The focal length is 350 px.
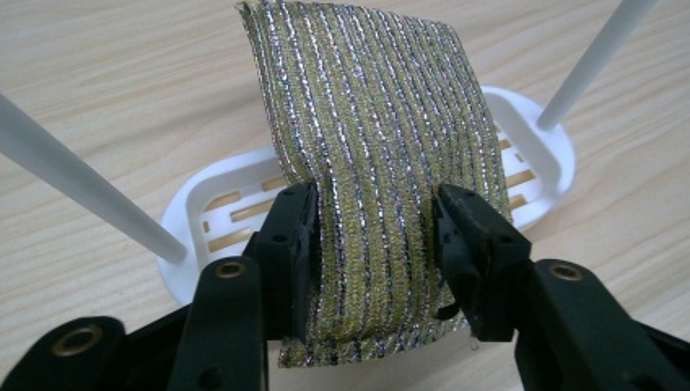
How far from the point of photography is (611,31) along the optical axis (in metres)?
0.11

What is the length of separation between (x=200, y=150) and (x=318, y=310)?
116mm

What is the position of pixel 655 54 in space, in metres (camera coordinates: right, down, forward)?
(0.181, -0.082, 0.205)

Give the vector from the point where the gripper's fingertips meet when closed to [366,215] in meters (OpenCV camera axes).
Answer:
(-0.004, -0.002, -0.017)

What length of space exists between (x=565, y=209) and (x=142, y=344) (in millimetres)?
169

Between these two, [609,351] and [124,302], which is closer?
[609,351]

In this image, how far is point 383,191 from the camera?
0.321 feet

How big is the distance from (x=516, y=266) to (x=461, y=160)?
4.7cm

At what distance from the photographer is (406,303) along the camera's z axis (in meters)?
0.10

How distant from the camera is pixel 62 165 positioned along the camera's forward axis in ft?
0.23

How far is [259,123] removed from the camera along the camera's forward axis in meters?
0.18

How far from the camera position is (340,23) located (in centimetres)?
11.3

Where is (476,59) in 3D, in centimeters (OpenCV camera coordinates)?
(7.5, -7.8, 20.2)

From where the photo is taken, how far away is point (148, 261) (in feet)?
0.49

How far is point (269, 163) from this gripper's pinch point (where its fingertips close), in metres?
0.05

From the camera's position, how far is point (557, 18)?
219 mm

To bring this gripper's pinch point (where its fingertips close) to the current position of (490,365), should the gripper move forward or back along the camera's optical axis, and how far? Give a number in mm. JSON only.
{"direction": "forward", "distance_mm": 18}

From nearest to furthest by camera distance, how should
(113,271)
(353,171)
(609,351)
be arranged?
1. (609,351)
2. (353,171)
3. (113,271)

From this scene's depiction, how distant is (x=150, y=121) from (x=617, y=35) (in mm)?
199

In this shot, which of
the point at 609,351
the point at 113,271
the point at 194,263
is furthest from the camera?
the point at 113,271

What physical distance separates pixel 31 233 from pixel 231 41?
14.0 cm

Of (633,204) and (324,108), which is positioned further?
(633,204)

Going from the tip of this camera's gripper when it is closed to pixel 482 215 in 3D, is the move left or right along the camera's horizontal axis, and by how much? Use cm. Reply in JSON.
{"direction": "right", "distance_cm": 2.3}

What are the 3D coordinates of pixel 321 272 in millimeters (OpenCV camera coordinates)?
(-6, 20, 94)

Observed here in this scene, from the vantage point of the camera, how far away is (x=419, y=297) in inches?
3.86

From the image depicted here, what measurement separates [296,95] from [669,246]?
0.560ft

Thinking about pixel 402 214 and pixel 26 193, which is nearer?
pixel 402 214
